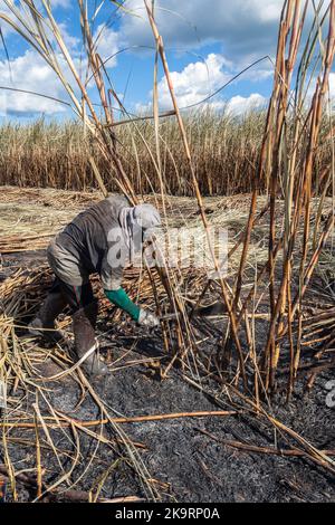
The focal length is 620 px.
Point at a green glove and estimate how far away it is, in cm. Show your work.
Position in the image: (123, 303)
Edges: (105, 289), (139, 316)
Apparent span = sqrt((139 - 105)^2 + (316 - 289)^2) = 43 px
True span: about 26.8 cm
Depth = focal length * true span / apparent span = 620 * 26.8 / 43 = 386.4 cm
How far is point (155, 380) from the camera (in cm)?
391.3
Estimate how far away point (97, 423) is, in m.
3.564
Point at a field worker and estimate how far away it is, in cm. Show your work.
Position in the image: (94, 256)
Edges: (76, 356), (123, 198)
Apparent span = sqrt((123 - 76)^2 + (356 - 198)^2) = 165 px
True span: about 104.6 cm
Depth = focal length * true span / apparent span = 620 * 104.6 / 165 = 393.0 cm
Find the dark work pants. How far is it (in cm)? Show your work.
Position in the image: (74, 294)
Edges: (51, 286), (93, 302)
Apparent span = sqrt((93 - 51)^2 + (302 - 286)^2) = 45 px
True span: about 29.0 cm
Depth = focal length * true span / apparent span = 620 * 29.0 / 45 = 399.6 cm
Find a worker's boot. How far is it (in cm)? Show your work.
Position in the image: (87, 340)
Edges: (83, 308), (93, 374)
Apparent span = sqrt((93 - 83)^2 + (374 - 308)^2) = 67 px
True span: about 43.7 cm
Depth = focal length * true span / apparent span = 620 * 43.7 / 67 = 404.4 cm
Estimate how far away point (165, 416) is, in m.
3.563
